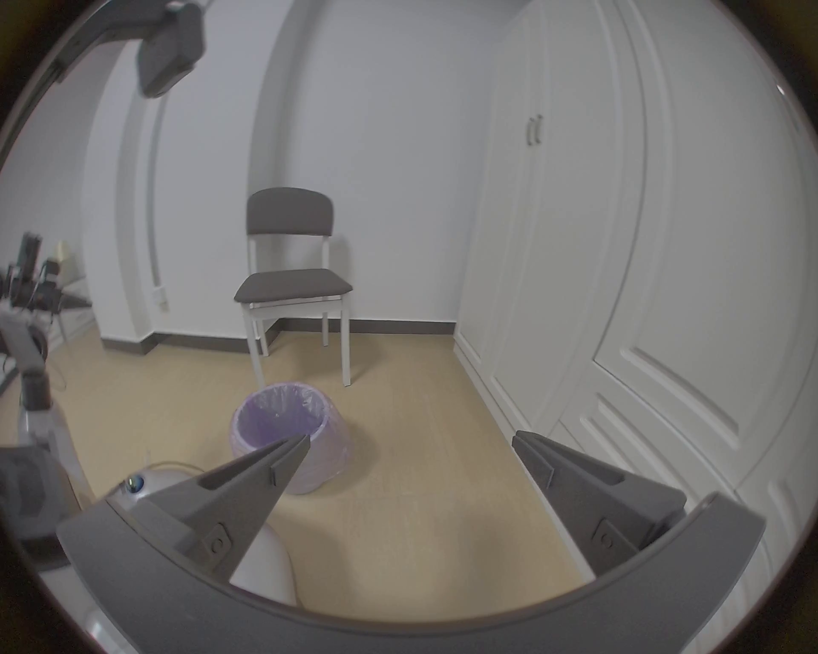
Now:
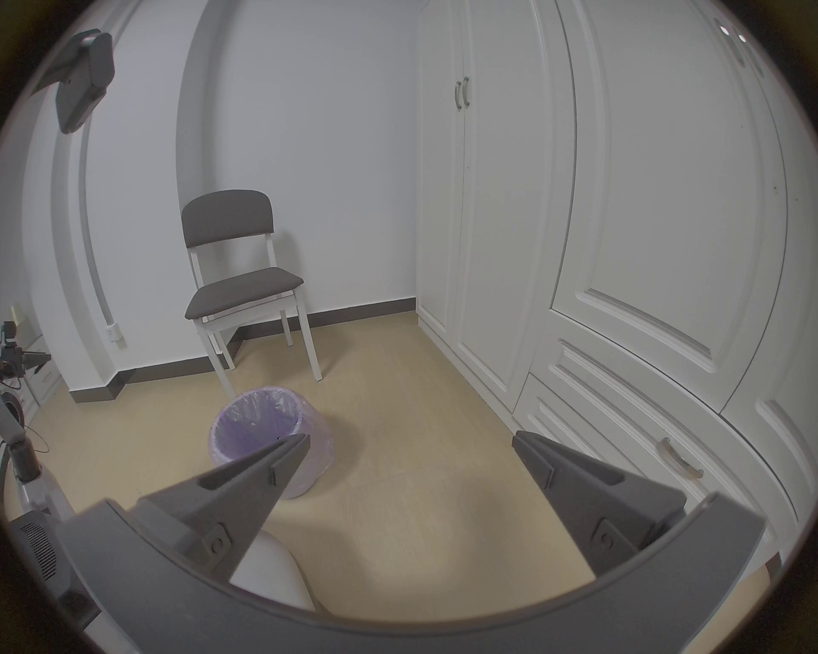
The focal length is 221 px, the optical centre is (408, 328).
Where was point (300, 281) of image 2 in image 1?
[349, 288]
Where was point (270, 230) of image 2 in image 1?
[328, 233]
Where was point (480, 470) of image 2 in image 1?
[488, 508]
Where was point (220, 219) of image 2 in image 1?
[283, 214]
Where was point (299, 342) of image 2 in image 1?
[335, 345]
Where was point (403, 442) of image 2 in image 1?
[417, 464]
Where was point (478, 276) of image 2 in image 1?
[524, 314]
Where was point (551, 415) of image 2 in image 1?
hidden
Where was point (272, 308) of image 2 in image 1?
[317, 308]
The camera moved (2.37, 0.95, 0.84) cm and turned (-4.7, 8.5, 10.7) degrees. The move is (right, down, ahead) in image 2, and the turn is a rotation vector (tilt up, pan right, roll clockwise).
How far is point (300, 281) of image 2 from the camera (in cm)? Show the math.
Same point in image 1: (349, 288)
Lens distortion: small
With the camera's turn undone = (349, 288) rotated by (4.7, -8.5, -10.7) degrees = (302, 282)
Disparity in x = 302 − 300 = 2 px, too small to triangulate
Depth ≈ 68.8 cm
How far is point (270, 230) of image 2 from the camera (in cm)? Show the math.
Same point in image 1: (328, 233)
Lens distortion: too large to triangulate
Depth ≈ 83.2 cm
